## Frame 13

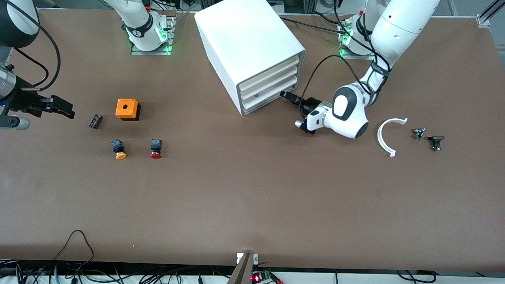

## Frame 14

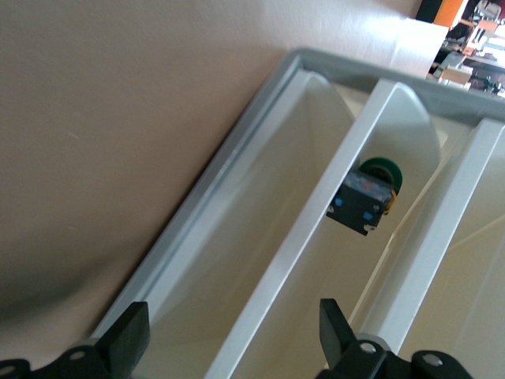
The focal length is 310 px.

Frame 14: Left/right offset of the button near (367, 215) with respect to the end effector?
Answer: Right: 8.7 cm
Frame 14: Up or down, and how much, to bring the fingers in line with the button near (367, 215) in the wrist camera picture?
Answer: Up: 4.3 cm
